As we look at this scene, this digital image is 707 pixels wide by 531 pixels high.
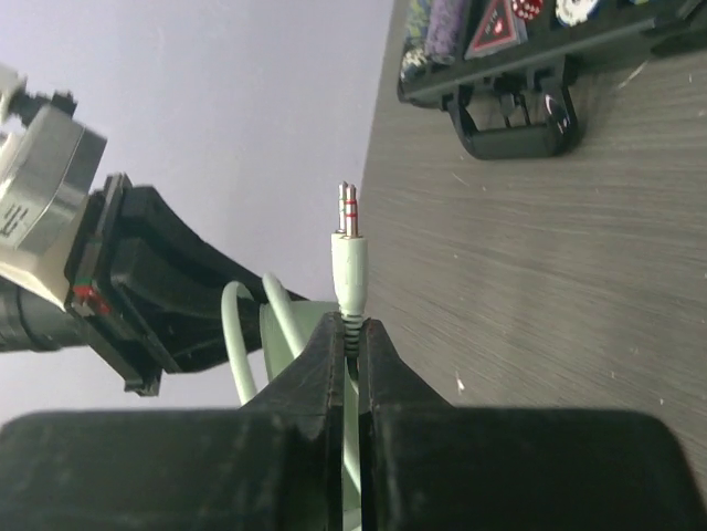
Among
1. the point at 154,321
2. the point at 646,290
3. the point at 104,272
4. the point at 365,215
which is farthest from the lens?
the point at 365,215

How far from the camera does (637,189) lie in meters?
0.31

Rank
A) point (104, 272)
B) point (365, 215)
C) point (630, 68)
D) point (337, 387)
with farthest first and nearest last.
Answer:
1. point (365, 215)
2. point (630, 68)
3. point (104, 272)
4. point (337, 387)

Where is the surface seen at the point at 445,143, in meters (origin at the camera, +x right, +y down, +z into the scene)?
(0.101, -0.134, 0.523)

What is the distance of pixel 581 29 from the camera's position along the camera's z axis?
0.30 meters

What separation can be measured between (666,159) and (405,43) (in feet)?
0.97

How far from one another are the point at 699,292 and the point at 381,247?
0.41 meters

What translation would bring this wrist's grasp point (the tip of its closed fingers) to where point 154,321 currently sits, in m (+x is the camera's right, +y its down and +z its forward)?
(-0.097, 0.007, 0.083)

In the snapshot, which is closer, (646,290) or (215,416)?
(215,416)

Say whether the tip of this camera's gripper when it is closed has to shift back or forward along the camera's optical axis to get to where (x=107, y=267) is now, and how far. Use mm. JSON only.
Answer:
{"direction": "forward", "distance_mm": 60}

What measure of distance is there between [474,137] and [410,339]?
0.775 ft

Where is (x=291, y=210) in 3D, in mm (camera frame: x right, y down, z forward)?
(-100, -88, 776)

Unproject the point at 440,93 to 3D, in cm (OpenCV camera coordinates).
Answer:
(8.2, -16.3, 45.2)

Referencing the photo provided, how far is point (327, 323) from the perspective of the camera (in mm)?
135

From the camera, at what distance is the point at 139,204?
8.84 inches

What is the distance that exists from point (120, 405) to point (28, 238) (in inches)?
25.52

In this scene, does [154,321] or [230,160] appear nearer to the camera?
[154,321]

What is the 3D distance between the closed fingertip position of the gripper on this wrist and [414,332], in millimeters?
402

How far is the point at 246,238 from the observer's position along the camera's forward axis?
75.8 cm

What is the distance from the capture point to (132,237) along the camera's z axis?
224mm

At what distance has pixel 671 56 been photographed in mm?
297

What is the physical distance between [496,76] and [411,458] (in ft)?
1.29

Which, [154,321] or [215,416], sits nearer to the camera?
[215,416]

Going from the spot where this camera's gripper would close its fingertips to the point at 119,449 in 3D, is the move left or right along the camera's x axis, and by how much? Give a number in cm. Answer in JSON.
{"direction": "left", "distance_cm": 1.6}

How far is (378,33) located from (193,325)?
26.55 inches

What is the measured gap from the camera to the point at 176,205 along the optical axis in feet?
2.32

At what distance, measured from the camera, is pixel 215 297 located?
0.24m
